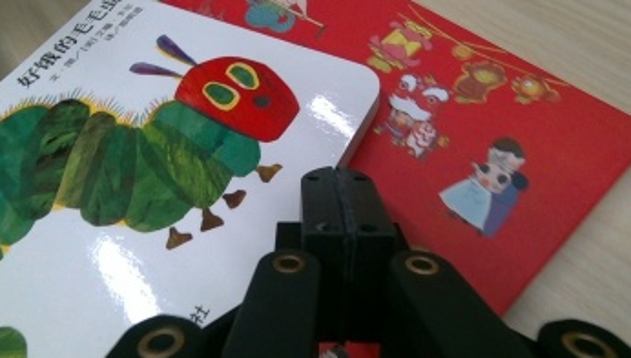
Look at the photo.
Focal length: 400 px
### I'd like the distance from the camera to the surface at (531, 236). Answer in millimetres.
Maybe 107 millimetres.

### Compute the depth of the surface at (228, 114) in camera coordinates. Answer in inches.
Somewhere near 4.8 inches.

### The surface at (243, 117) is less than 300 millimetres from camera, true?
Yes

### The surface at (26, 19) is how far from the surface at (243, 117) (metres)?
Just about 0.156 metres.

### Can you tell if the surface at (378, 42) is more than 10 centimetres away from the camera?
Yes

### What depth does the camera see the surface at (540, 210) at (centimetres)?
About 11.0 centimetres from the camera.

